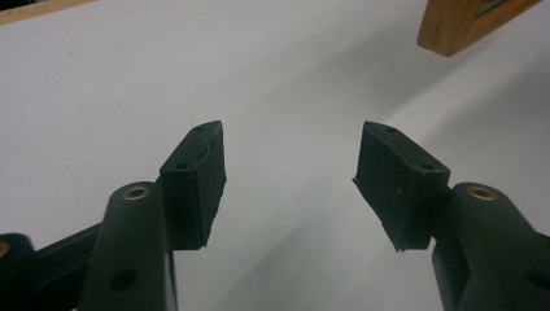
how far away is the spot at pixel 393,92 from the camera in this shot around 9.0 in
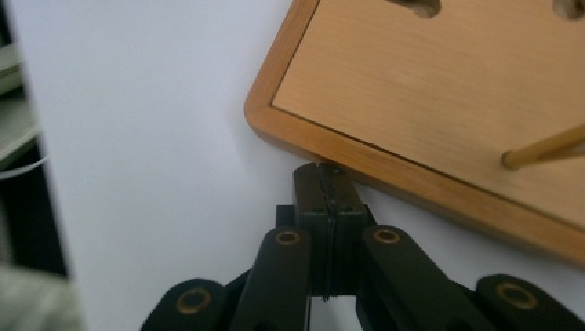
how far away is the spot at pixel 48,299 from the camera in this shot around 6.5 in
